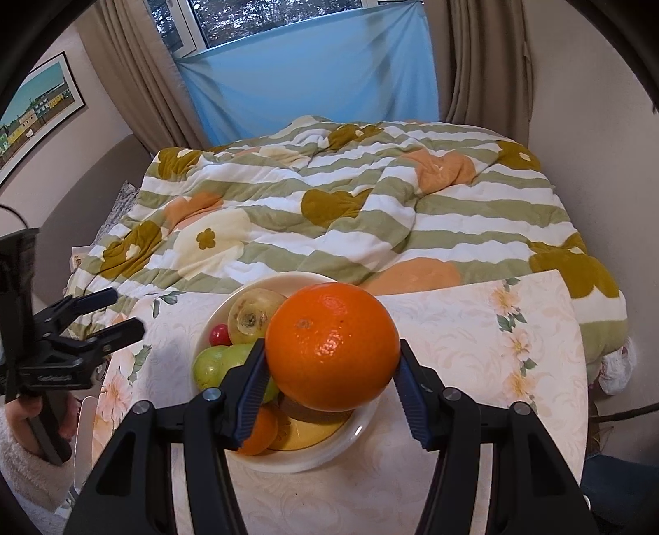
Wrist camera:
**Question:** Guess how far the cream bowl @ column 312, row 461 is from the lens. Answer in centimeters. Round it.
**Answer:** About 16 cm.

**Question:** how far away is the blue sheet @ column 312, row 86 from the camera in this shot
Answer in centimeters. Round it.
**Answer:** About 101 cm.

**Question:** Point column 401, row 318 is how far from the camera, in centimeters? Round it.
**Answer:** About 26 cm.

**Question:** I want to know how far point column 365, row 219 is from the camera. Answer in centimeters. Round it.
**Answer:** About 51 cm.

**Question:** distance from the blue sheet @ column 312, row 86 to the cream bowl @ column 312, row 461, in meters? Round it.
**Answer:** About 1.42 m.

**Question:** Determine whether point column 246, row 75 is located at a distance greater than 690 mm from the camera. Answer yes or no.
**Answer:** Yes.

